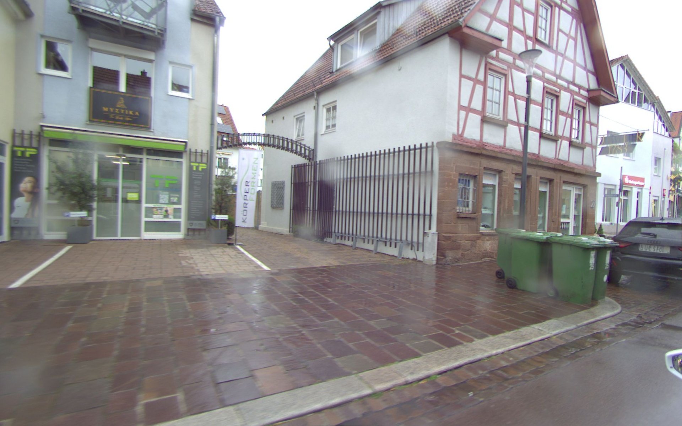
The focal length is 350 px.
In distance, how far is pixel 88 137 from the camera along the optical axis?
10192 millimetres

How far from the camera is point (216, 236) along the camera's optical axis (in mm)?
10984

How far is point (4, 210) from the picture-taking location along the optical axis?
9510 millimetres

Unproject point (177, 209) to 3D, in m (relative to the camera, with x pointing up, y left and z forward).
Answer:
(0.18, 5.59, 11.75)

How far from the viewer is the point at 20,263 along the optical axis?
270 inches

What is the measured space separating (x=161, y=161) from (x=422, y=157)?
8354 mm

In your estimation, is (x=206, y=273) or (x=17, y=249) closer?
(x=206, y=273)

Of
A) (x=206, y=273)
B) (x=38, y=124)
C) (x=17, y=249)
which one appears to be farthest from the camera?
(x=38, y=124)

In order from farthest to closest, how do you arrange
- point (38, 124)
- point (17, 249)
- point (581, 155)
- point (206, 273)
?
point (581, 155)
point (38, 124)
point (17, 249)
point (206, 273)

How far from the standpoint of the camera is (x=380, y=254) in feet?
32.8

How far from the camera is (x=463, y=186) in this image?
31.3ft

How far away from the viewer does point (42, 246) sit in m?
8.52

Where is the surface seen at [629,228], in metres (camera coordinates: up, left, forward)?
(-0.26, -6.03, 7.37)

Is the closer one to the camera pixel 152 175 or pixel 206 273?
pixel 206 273

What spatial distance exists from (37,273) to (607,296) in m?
10.2

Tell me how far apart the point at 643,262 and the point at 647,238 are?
0.50 m

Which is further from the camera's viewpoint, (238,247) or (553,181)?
(553,181)

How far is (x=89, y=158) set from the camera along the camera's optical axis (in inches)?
412

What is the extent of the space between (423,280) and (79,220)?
32.2ft

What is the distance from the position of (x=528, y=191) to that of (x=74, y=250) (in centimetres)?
1289

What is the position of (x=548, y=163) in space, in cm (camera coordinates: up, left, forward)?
(166, -681, 1165)

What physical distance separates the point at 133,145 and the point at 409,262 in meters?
9.23

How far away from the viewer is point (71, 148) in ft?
32.0
